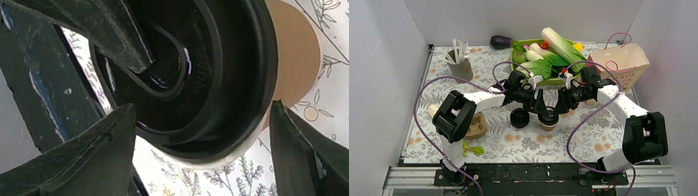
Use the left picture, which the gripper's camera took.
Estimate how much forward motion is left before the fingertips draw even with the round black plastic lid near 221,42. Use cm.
1.3 centimetres
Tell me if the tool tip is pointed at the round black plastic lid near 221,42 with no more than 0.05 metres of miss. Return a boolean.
true
